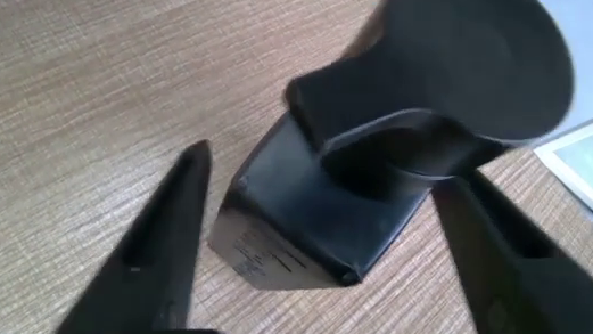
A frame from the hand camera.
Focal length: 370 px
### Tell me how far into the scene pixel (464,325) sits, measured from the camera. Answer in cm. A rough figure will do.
Around 18 cm.

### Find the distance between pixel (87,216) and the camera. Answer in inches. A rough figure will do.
6 in from the camera.

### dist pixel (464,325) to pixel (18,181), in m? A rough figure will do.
They're about 0.21 m apart.

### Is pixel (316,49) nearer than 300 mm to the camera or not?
Yes.

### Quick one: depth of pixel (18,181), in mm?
The camera is 142 mm from pixel (18,181).

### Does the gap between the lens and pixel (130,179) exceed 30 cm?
No.

